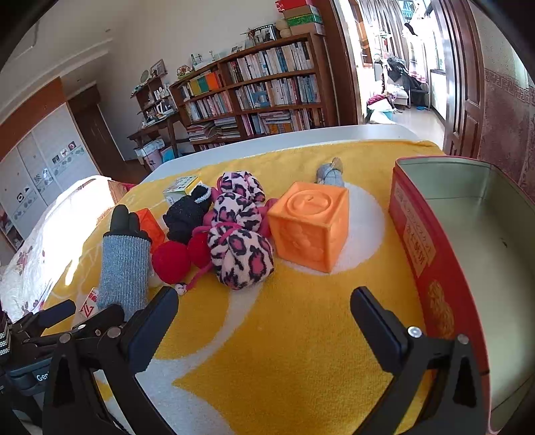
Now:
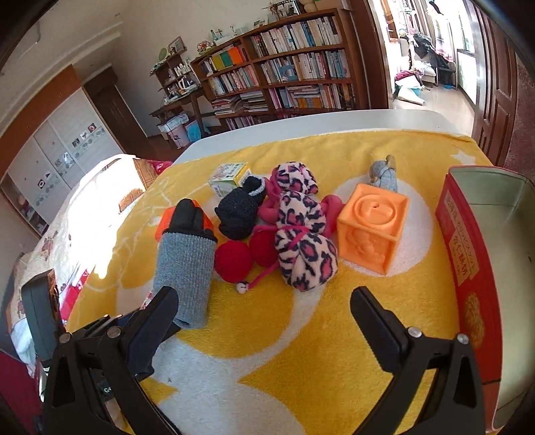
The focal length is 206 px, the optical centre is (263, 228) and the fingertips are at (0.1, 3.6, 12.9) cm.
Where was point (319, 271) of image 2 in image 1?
[248, 265]
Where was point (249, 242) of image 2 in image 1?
[189, 244]
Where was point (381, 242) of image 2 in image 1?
[315, 233]
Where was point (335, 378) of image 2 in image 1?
[271, 383]
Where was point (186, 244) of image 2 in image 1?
[120, 244]
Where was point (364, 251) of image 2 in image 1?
[300, 246]
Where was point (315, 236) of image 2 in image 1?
[246, 231]
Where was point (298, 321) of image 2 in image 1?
[233, 321]
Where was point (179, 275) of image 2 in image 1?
[116, 274]
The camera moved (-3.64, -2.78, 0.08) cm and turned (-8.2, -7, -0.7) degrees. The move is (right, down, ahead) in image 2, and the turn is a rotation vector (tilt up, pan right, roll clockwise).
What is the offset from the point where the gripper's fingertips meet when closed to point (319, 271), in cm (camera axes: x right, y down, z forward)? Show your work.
Match in image 1: (248, 265)
Lens distortion: small
Corrected for the turn = (248, 265) rotated by (8.2, 7, 0.7) degrees = (273, 235)
Shift in x = 273 - 319 = -46 px
Pixels from centre = 273 - 263 = 10 px
Depth = (focal length * move right - pixels from centre * move ahead) / shift = (206 * (-3.64) - 10 * 0.08) / (-46) = (-749.84 - 0.8) / (-46) = -750.64 / (-46) = 16.3 cm
Right of the camera: about 4.7 cm
Down from the camera: about 3.6 cm
Offset = (right, down, depth) - fingertips = (4.7, 3.6, 16.3) - (0.1, 3.6, 12.9) = (4.6, 0.0, 3.4) cm
Between the fingers? no
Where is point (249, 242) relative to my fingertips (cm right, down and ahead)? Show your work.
Match in image 1: (189, 244)
Lens distortion: too large to triangulate
Depth by eye: about 20.1 cm
Right of the camera = (x - centre x) * depth / focal length = (249 - 263) * 20.1 / 206 = -1.4 cm
Down from the camera = (y - centre y) * depth / focal length = (242 - 228) * 20.1 / 206 = 1.4 cm
Offset = (right, down, depth) - fingertips = (-1.4, 1.4, 20.1) - (0.1, 3.6, 12.9) = (-1.5, -2.2, 7.2) cm
Between the fingers? no
